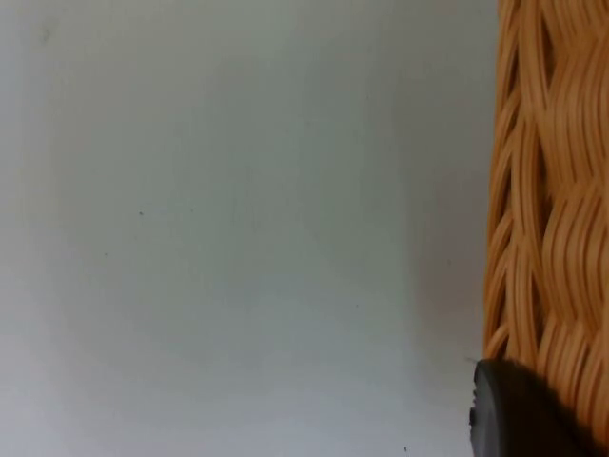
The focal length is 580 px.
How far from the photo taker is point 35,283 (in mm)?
209

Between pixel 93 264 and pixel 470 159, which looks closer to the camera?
pixel 93 264

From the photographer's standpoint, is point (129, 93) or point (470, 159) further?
point (470, 159)

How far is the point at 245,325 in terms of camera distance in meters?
0.239

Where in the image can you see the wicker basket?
(546, 190)

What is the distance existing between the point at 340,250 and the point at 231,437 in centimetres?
8.9

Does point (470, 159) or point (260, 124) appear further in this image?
point (470, 159)

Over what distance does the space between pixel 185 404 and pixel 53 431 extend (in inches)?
1.86

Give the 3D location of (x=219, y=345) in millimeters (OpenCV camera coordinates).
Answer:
(-36, 43, 235)

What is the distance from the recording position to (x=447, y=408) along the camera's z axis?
0.277 meters

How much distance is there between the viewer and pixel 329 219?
251 mm

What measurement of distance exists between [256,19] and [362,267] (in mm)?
112

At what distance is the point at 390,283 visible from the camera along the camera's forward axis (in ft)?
0.865

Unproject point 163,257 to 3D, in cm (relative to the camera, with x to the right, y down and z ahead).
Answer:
(-5.6, 0.7, 22.5)

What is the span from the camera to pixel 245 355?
0.239 metres

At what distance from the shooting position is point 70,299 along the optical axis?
0.214 meters

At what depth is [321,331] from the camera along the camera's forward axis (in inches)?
9.90

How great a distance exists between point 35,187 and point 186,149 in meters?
0.055
